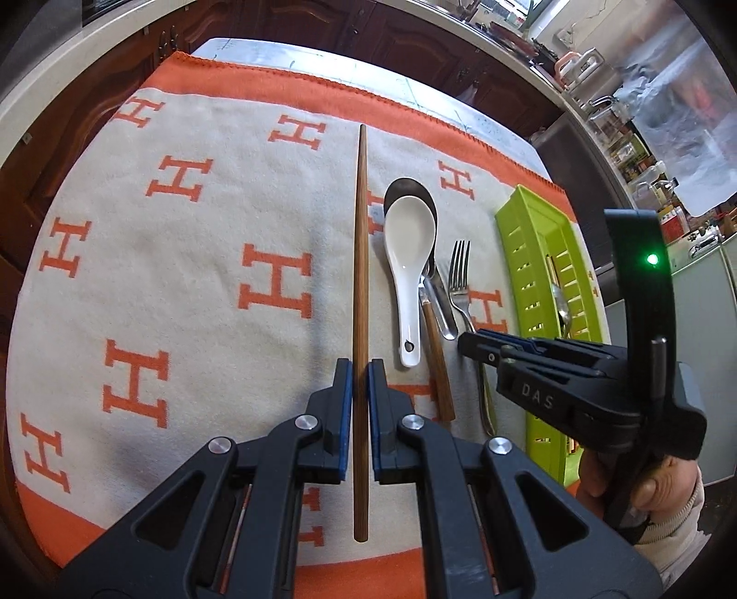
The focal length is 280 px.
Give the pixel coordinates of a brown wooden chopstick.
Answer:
(360, 258)

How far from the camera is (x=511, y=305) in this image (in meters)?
0.24

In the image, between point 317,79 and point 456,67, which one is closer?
point 317,79

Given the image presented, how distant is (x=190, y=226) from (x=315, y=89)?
0.21m

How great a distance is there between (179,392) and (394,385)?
0.423 ft

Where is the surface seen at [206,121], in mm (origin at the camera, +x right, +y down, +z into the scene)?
(-137, -149, 190)

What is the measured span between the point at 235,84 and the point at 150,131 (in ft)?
0.35

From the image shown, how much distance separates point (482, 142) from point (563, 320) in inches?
10.65

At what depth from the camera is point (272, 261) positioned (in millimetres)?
171

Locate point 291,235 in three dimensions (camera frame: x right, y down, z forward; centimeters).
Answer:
(-4.6, -3.6, 18.2)

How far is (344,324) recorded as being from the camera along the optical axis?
0.570ft

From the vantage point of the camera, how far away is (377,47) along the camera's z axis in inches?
22.75

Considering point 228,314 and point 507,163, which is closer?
point 228,314

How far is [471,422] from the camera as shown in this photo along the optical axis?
18.0 centimetres

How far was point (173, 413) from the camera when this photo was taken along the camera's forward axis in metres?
0.12

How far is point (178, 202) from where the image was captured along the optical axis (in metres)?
0.16

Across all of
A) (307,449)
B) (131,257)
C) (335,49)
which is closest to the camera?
(307,449)

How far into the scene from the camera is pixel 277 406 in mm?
141
